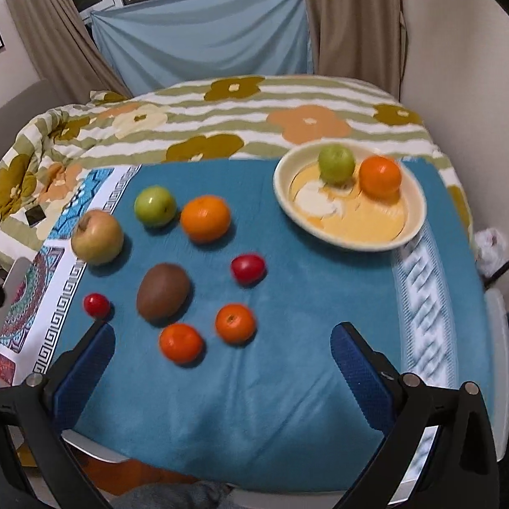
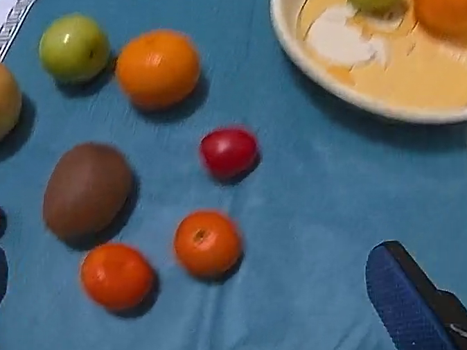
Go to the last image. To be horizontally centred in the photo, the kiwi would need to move right.
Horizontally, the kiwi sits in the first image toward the left.
